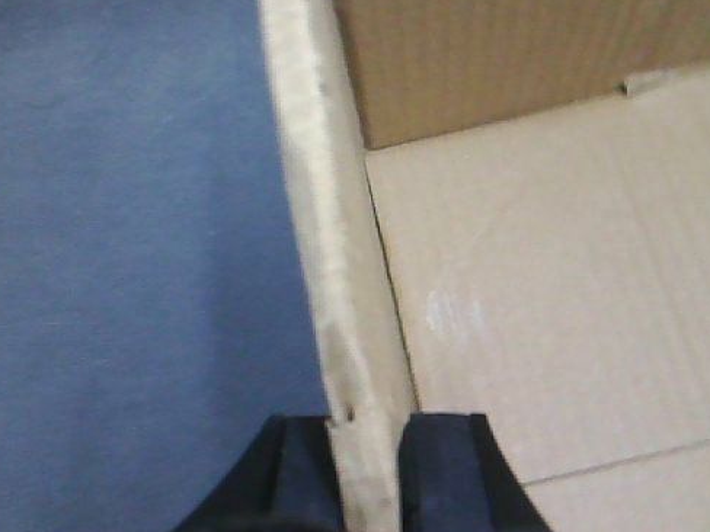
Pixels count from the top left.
What is the distance between the camera and the surface at (x=156, y=2)? (Unit: inches) Roughly is fine. Leave out the unit.

29

What is the distance between the camera and the surface at (x=379, y=64)? (Unit: inches) Roughly is fine. Leave out the unit.

11

What is the distance between the camera and the surface at (x=186, y=279)? (Unit: inches) Roughly is fine. Leave out the unit.

22

What is the distance between the camera and the surface at (x=184, y=439)? (Unit: inches) Roughly is fine. Leave out the unit.

20

